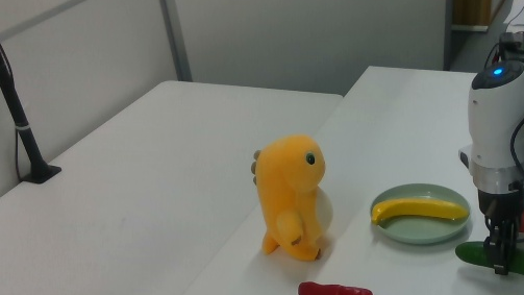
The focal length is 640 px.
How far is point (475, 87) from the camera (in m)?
0.870
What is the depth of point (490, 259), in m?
1.018
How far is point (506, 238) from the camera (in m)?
1.019
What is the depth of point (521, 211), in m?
0.979
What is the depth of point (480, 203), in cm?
99.7
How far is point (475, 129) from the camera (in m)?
0.898
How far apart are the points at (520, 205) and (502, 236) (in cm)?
5.8
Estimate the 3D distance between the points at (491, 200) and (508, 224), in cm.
6.6
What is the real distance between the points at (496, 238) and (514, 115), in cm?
21.0
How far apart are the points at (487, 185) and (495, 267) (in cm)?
17.2
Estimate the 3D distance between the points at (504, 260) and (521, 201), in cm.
10.6
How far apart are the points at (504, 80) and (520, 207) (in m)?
0.216
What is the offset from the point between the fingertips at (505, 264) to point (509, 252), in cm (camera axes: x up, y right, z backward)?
1.9, 1.0, -1.2
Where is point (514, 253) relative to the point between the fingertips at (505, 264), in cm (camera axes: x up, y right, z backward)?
1.8, 1.7, -0.9
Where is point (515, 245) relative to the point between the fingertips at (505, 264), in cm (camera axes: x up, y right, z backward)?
3.2, 1.5, 0.4
